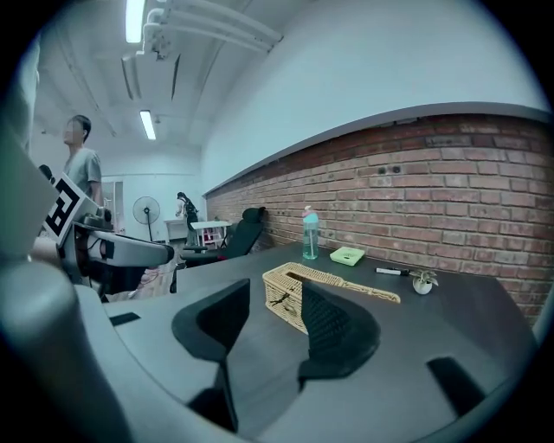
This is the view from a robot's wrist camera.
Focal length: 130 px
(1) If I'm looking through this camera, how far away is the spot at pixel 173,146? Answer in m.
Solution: 3.243 m
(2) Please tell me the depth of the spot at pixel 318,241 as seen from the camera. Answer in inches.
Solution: 33.9 in
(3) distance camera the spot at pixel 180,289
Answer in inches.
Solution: 15.0 in
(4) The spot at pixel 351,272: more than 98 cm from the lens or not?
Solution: no
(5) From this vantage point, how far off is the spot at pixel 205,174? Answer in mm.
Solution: 3190 mm
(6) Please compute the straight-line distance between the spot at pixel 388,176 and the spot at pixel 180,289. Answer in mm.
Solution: 1014 mm
